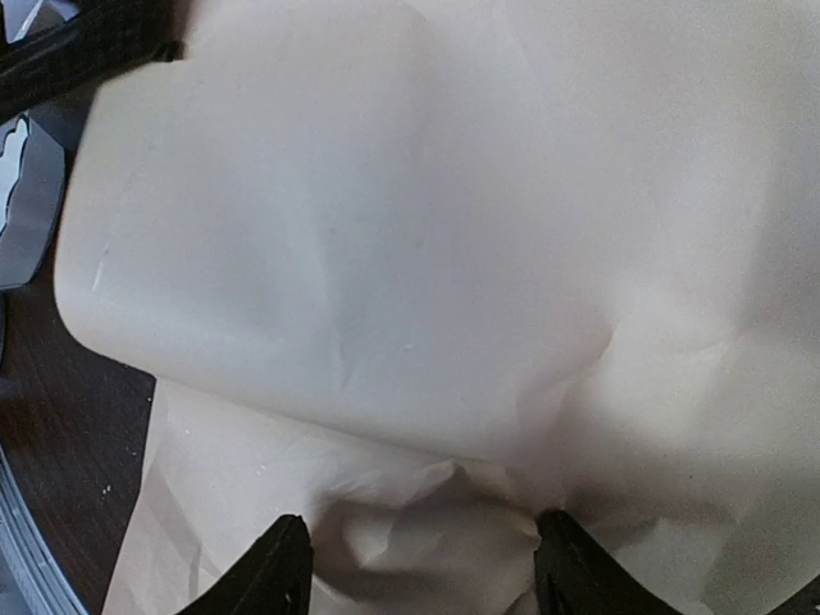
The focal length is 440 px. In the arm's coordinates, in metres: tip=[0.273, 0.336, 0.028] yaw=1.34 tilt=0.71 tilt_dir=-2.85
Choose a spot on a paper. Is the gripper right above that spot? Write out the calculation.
Paper: at (565, 304)
Spot straight below the gripper: (423, 537)
Offset right in the image ≈ 0.035 m
Offset up in the image ≈ 0.049 m
Image right, in the arm's axes = (cos(yaw), sin(yaw)) = (cos(1.34), sin(1.34)) = (0.229, 0.973)
Image up, in the arm's axes = (-sin(yaw), cos(yaw)) = (-0.973, 0.229)
Move = offset right · image right + offset up · image up = 0.035 · (0.229, 0.973) + 0.049 · (-0.973, 0.229) = (-0.040, 0.045) m
Goal = tip + move = (0.273, 0.336) + (-0.040, 0.045) = (0.233, 0.381) m
Distance to move = √((-0.040)² + 0.045²) = 0.060 m
Lined up (within 0.02 m)? 0.060 ≥ 0.02, so no
